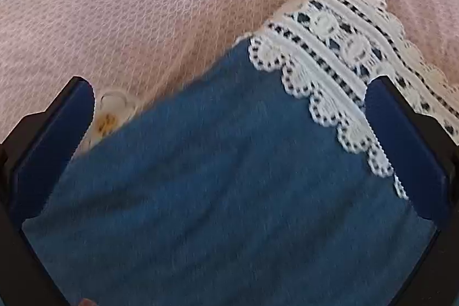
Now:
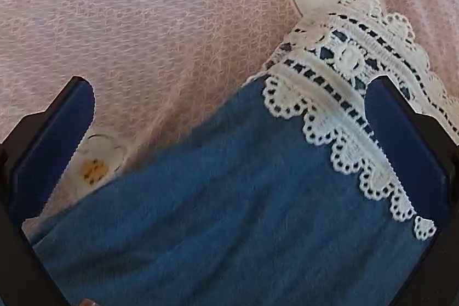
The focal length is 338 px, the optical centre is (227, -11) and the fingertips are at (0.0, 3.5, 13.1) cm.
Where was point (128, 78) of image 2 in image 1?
[140, 48]
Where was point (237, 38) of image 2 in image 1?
[233, 15]
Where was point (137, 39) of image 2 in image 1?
[149, 17]
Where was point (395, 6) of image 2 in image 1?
out of view
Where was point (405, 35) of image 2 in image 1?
[376, 5]
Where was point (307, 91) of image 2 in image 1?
[286, 48]
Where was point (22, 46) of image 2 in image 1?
[51, 24]
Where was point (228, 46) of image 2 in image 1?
[225, 21]
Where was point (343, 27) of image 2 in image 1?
out of view
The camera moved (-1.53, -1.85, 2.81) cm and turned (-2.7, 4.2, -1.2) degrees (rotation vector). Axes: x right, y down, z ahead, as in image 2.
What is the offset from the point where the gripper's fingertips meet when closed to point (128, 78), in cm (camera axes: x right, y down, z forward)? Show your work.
Match in image 1: (140, 48)
Lens distortion: small
Corrected for the turn = (140, 48) rotated by (2.7, -4.2, 1.2) degrees = (113, 31)
Parallax in y = 31 - 78 = -47 px
Pixels from centre = 31 - (-11) = 42 px
Depth = (focal length × move down - pixels from centre × move ahead) / parallax = (338 × (-1.85) - 42 × 2.81) / (-47) = (-625.3 - 118.02) / (-47) = -743.32 / (-47) = 15.8 cm
Right of the camera ≈ -4.8 cm
Down from the camera ≈ 4.4 cm
From the fingertips = (right, down, depth) - fingertips = (-4.8, 4.4, 15.8) - (0.0, 3.5, 13.1) = (-4.8, 0.9, 2.7) cm
If I closed now, would that point be between the fingertips? no
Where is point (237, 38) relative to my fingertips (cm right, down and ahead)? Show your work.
Match in image 1: (233, 15)
Lens distortion: small
Corrected for the turn = (233, 15) rotated by (2.7, -4.2, 1.2) degrees = (208, -1)
Parallax in y = -1 - 38 = -39 px
Pixels from centre = -1 - (-11) = 10 px
Depth = (focal length × move down - pixels from centre × move ahead) / parallax = (338 × (-1.85) - 10 × 2.81) / (-39) = (-625.3 - 28.1) / (-39) = -653.4 / (-39) = 16.8 cm
Right of the camera = (x - centre x) × depth / focal length = (237 - 227) × 16.8 / 338 = 0.5 cm
Down from the camera = (y - centre y) × depth / focal length = (38 - (-11)) × 16.8 / 338 = 2.4 cm
From the fingertips = (right, down, depth) - fingertips = (0.5, 2.4, 16.8) - (0.0, 3.5, 13.1) = (0.5, -1.1, 3.7) cm
If I closed now, would that point be between the fingertips? no
